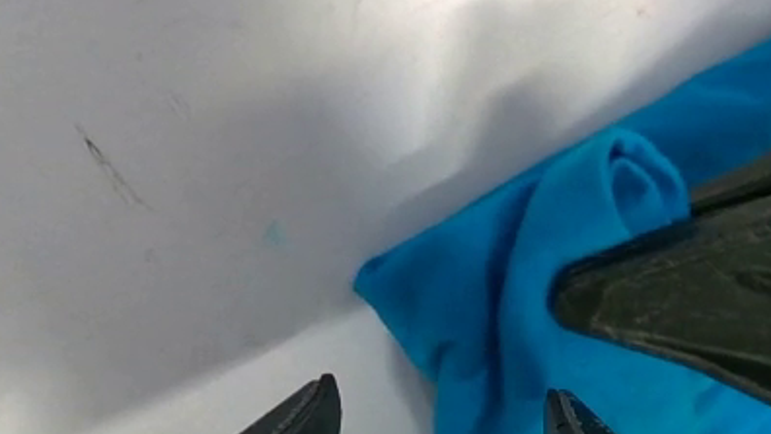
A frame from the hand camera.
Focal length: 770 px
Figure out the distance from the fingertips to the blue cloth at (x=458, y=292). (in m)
0.031 m.

